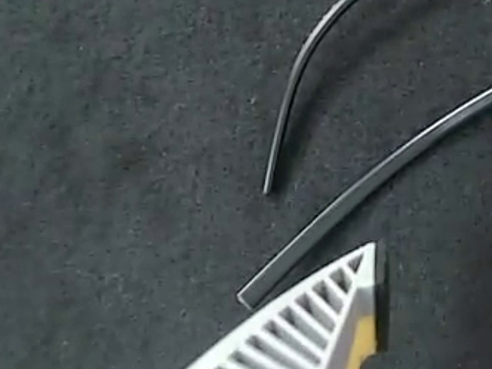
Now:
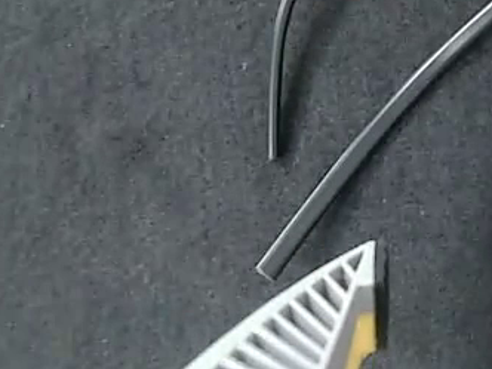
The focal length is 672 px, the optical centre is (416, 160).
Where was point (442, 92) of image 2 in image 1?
[436, 159]
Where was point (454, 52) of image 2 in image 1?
[453, 124]
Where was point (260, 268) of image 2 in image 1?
[240, 295]
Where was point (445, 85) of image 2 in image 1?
[440, 152]
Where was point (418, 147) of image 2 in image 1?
[407, 205]
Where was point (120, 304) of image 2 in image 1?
[88, 309]
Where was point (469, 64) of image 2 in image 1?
[465, 138]
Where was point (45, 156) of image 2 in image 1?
[35, 151]
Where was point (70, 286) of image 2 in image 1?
[38, 284]
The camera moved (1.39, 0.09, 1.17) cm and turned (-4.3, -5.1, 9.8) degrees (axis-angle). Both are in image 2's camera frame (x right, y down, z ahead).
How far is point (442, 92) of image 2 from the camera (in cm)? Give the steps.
Same point in image 1: (436, 159)
Lens distortion: small
Corrected for the turn = (436, 159) rotated by (4.3, 5.1, -9.8) degrees = (491, 100)
Parallax in x = 491 - 442 = 49 px
Pixels from centre = 491 - 416 = 75 px
Depth = (focal length × move right - pixels from centre × move ahead) / parallax = (672 × 1.39 - 75 × 1.17) / 49 = (934.08 - 87.75) / 49 = 846.33 / 49 = 17.3 cm
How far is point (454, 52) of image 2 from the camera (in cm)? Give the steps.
Same point in image 1: (453, 124)
Lens distortion: small
Corrected for the turn = (453, 124) rotated by (4.3, 5.1, -9.8) degrees = (503, 62)
Parallax in x = 503 - 454 = 49 px
Pixels from centre = 503 - 416 = 87 px
Depth = (focal length × move right - pixels from centre × move ahead) / parallax = (672 × 1.39 - 87 × 1.17) / 49 = (934.08 - 101.79) / 49 = 832.29 / 49 = 17.0 cm
